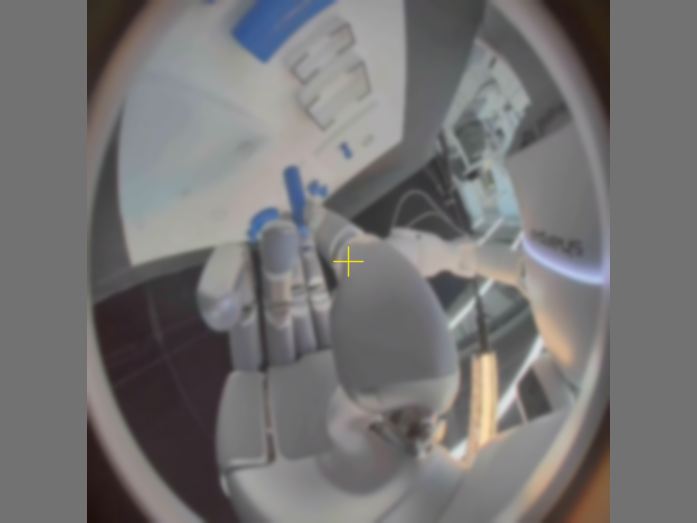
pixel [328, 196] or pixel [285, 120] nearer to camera pixel [285, 120]
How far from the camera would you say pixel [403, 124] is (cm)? 23.7
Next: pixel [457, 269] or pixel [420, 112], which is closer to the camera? pixel [420, 112]
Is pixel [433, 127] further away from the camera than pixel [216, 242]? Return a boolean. True
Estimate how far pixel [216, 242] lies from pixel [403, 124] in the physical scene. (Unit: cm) 41.5
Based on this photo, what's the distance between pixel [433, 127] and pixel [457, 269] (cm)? 37.2
